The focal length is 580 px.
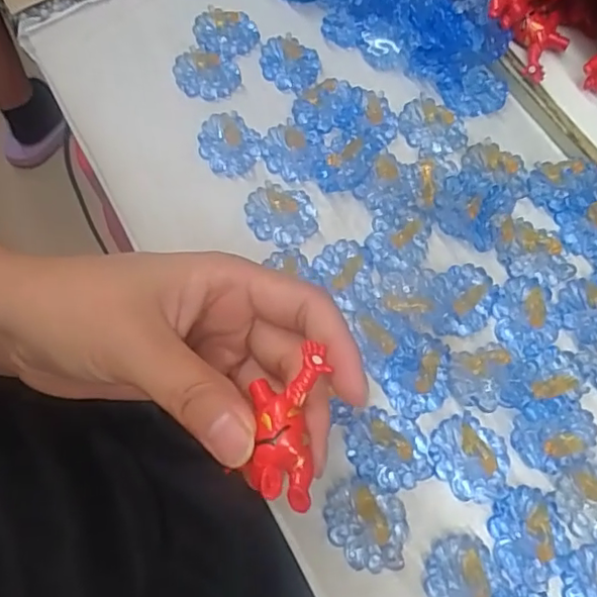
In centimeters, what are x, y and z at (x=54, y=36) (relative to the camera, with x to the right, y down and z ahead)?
(-13.9, -15.2, 34.1)

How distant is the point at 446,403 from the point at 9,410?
8.49 inches

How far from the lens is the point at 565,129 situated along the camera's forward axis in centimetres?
28.2

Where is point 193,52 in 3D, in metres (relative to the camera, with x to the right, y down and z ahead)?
(-0.058, -0.140, 0.325)

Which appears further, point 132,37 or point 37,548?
point 132,37

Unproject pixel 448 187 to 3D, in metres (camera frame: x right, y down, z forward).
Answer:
(0.076, -0.056, 0.280)

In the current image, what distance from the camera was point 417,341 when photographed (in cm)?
26.2

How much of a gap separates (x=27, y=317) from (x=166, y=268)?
0.046 metres

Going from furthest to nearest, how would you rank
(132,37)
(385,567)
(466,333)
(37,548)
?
(132,37), (37,548), (466,333), (385,567)

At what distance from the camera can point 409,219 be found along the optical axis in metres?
0.282

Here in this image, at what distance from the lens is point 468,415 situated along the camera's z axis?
254 mm

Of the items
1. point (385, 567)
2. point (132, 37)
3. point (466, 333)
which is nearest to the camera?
point (385, 567)

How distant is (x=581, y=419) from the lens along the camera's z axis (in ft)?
0.801

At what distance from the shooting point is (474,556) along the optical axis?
236 millimetres

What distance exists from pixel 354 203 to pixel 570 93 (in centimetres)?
13.0

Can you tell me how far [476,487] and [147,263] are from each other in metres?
0.163

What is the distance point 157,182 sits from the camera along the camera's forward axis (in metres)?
0.320

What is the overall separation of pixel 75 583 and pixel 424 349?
0.203 metres

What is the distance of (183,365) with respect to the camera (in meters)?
0.188

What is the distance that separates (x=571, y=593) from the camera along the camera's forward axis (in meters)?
0.231

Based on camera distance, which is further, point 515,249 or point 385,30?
point 385,30

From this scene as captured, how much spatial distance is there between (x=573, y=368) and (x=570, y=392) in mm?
12
